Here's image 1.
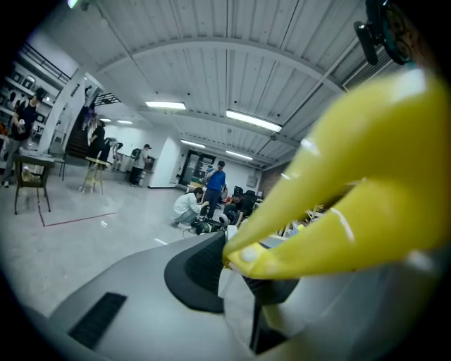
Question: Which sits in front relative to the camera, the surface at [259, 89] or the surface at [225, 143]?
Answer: surface at [259, 89]

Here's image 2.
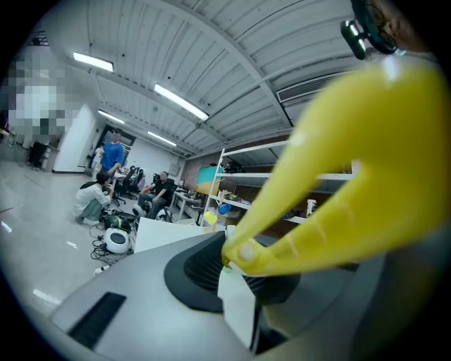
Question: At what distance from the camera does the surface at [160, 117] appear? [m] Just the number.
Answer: 2.82

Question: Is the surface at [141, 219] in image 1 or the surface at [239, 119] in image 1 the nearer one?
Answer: surface at [141, 219] in image 1

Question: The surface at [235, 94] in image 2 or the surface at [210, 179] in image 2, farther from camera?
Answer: surface at [210, 179] in image 2

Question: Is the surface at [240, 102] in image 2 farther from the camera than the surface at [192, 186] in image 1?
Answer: No

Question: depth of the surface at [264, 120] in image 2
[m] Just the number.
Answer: 2.16

